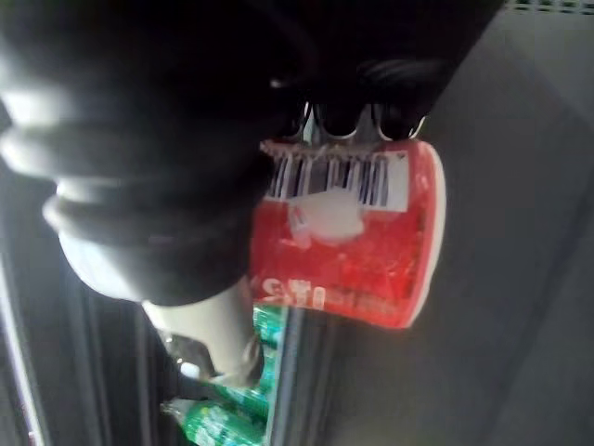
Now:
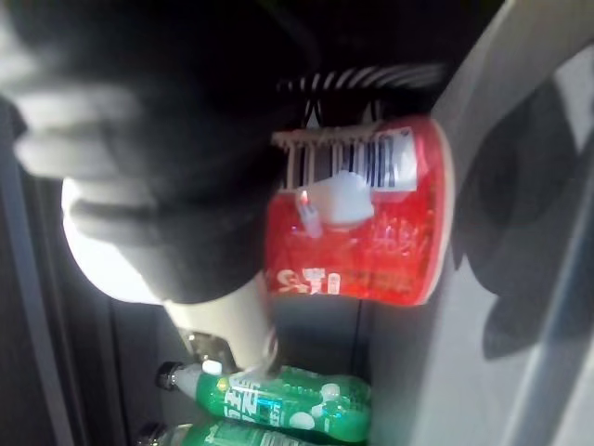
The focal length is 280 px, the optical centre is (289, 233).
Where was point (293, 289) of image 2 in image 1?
moved
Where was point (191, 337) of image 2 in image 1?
on the gripper
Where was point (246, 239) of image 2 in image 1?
on the gripper
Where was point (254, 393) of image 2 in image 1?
hidden
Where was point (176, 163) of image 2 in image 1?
on the gripper
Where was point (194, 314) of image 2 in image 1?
on the gripper
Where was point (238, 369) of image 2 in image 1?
on the gripper
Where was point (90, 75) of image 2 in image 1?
on the gripper
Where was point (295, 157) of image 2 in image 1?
on the gripper
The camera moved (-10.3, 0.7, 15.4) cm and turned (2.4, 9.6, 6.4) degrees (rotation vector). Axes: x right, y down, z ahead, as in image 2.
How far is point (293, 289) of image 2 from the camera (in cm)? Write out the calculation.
Match in image 1: it moved, so can't triangulate
Depth by eye ≈ 10.2 cm
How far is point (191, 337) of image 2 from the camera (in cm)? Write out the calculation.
Match in image 1: it moves with the camera, so can't triangulate
Depth by eye ≈ 8.2 cm
